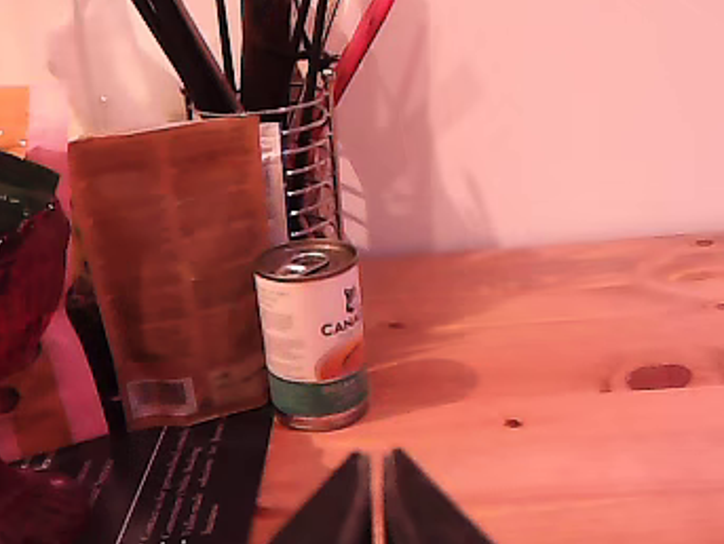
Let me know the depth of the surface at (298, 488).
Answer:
Approx. 0.465 metres
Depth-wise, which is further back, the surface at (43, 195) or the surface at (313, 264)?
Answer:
The surface at (313, 264)
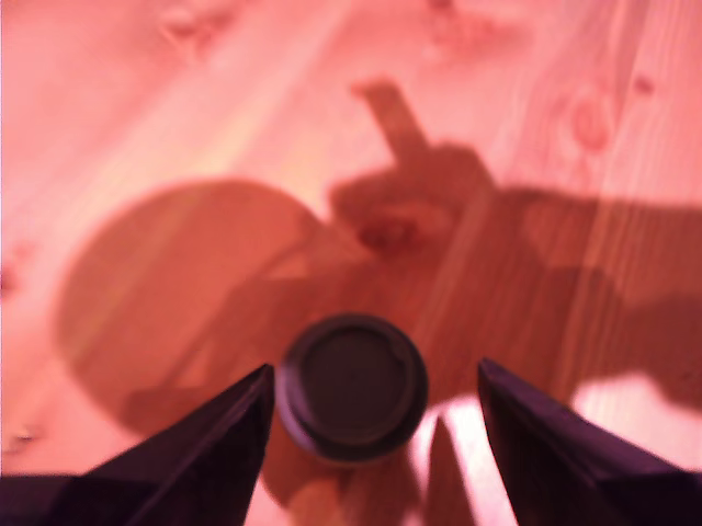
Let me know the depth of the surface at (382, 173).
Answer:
Approx. 0.203 metres
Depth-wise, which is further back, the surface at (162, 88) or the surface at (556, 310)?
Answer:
The surface at (162, 88)
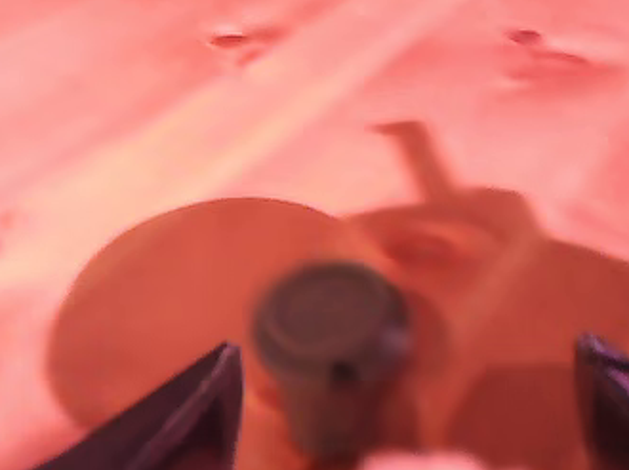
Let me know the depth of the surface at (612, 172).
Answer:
Approx. 0.299 metres
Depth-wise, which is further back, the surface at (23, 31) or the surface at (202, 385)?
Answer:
The surface at (23, 31)
